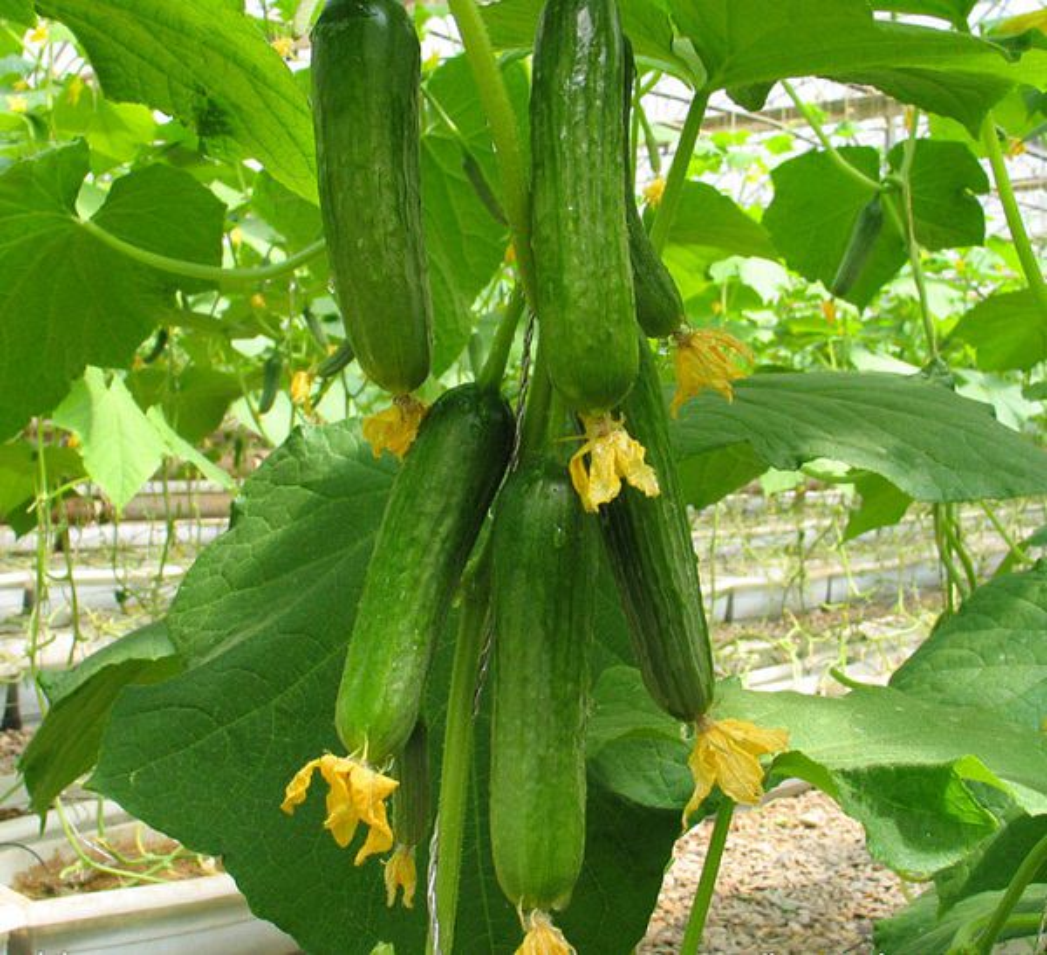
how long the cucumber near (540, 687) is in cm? 14.9 cm
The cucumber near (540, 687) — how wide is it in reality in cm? 3.0 cm
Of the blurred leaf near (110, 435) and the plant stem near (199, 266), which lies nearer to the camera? the plant stem
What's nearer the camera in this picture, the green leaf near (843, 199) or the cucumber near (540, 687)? the cucumber
